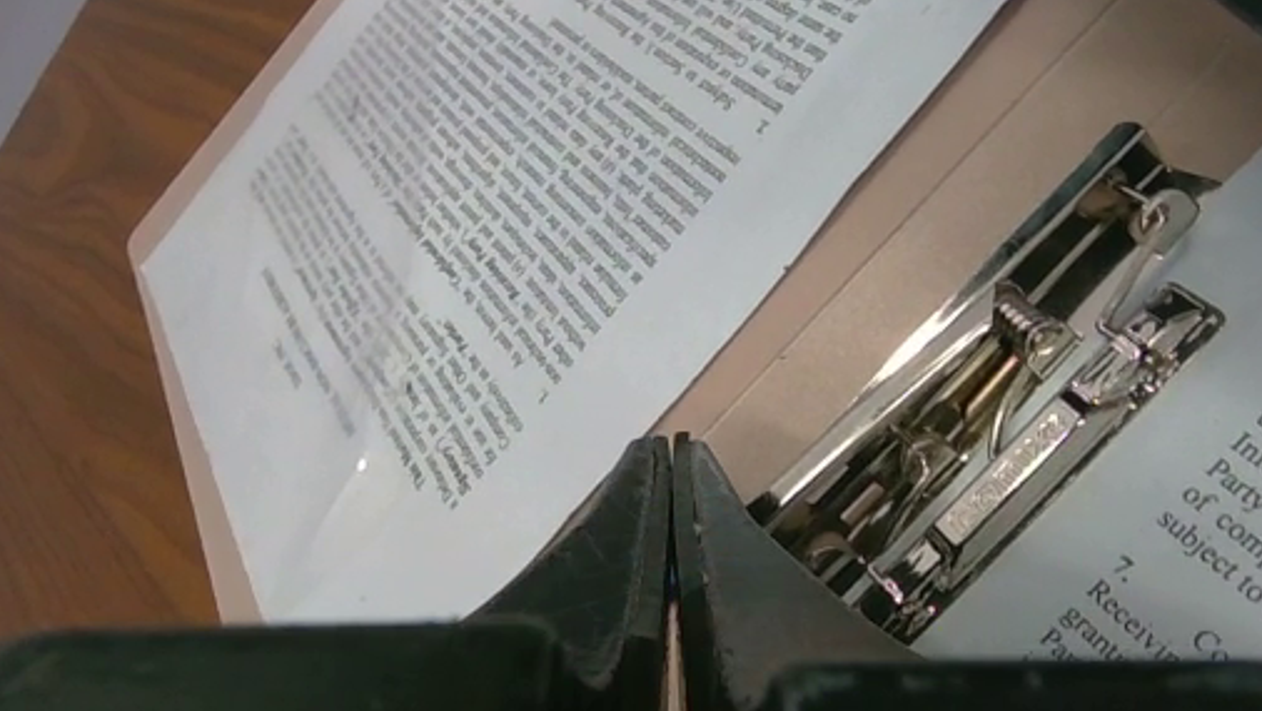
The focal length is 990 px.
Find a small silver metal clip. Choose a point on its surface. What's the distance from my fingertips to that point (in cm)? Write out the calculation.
Where the fingertips would meet: at (674, 466), depth ≈ 14.9 cm
Small silver metal clip: at (909, 495), depth ≈ 16.6 cm
Ahead = object depth − fingertip depth = 16.6 − 14.9 = 1.7 cm
Right of the fingertips ≈ 4.0 cm
Down from the fingertips ≈ 0.7 cm
Distance = √(ahead² + right² + down²) = √(1.7² + 4.0² + 0.7²) = 4.4 cm
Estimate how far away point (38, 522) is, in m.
0.355
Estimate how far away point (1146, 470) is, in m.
0.149
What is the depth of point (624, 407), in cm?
21.6
